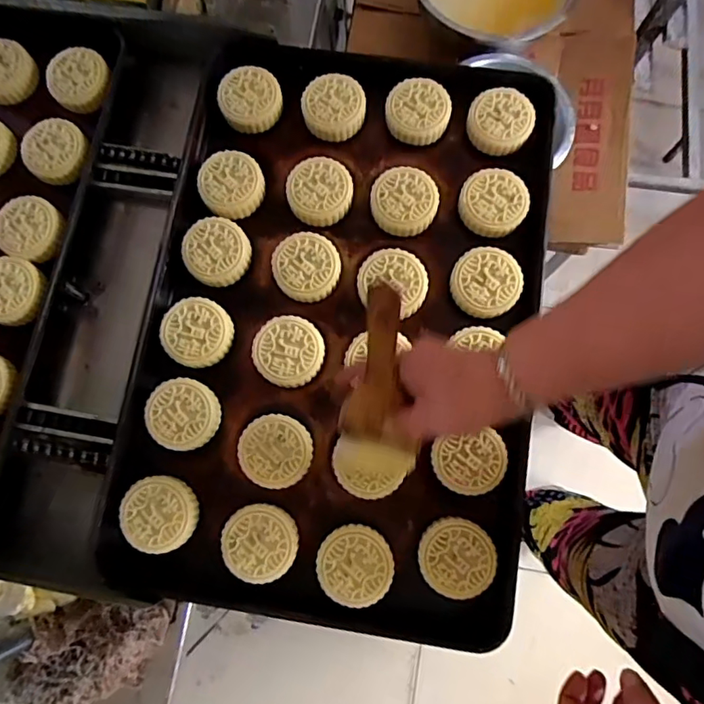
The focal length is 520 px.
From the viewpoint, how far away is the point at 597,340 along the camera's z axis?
321 mm

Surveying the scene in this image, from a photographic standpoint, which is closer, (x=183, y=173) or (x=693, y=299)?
(x=693, y=299)

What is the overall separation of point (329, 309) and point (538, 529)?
65.4cm

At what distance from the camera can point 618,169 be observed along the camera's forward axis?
28.98 inches

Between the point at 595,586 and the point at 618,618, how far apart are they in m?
0.054

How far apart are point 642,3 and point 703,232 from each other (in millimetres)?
952

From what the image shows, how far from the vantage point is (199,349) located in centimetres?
53.4

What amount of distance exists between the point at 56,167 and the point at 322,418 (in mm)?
409

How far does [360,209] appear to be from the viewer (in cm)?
59.3

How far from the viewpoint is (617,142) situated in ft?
2.461

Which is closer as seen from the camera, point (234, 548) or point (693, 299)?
point (693, 299)

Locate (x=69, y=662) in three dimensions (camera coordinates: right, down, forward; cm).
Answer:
(-25.8, 28.3, 47.8)

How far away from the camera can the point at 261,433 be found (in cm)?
51.3

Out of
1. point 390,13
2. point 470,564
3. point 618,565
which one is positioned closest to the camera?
point 470,564

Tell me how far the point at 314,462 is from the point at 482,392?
210 mm

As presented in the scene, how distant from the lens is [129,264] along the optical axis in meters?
0.623

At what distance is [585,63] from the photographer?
0.774m

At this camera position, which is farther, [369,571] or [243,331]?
[243,331]

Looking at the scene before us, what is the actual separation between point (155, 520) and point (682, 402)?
1.693ft

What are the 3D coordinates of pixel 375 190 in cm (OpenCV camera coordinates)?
(2.6, -17.3, 56.2)

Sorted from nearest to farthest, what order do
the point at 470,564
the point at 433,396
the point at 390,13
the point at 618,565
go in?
the point at 433,396 < the point at 470,564 < the point at 618,565 < the point at 390,13

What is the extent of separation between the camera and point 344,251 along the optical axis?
0.575m

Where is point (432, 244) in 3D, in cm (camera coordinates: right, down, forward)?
(8.8, -11.7, 57.2)
